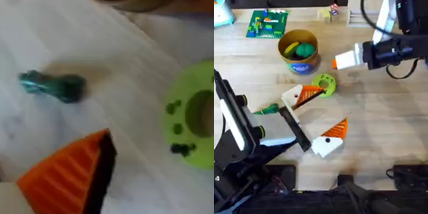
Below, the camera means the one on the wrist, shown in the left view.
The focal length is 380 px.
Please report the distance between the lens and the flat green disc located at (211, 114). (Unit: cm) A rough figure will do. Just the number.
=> 31
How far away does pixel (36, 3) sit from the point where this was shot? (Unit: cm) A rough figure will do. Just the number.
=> 55
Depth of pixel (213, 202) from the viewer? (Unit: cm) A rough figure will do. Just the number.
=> 30
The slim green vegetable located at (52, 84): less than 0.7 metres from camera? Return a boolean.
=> True
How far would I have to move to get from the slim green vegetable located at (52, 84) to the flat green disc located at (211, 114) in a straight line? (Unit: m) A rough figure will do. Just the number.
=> 0.19
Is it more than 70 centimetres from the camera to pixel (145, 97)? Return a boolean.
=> False
